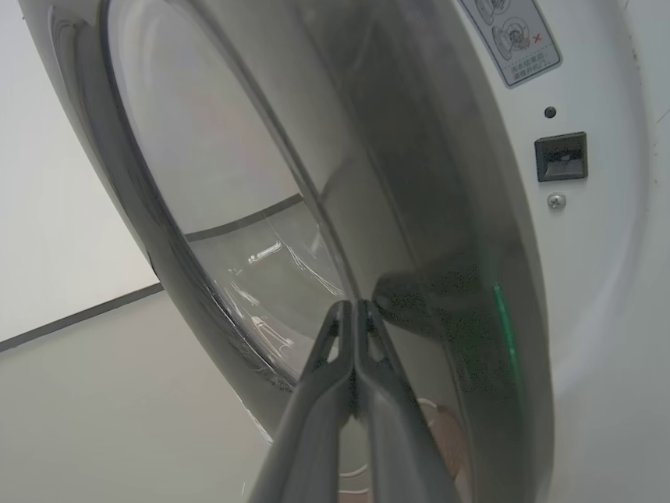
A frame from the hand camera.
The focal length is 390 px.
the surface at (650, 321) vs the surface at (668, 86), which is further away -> the surface at (650, 321)
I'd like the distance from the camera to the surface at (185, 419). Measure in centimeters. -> 82.2 centimeters
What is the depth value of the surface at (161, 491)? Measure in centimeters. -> 68.6 centimeters
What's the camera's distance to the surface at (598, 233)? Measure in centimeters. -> 18.3 centimeters
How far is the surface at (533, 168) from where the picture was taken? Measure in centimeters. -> 18.7 centimeters
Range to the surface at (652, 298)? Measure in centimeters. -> 16.7 centimeters
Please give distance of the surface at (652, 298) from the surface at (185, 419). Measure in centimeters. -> 87.4 centimeters
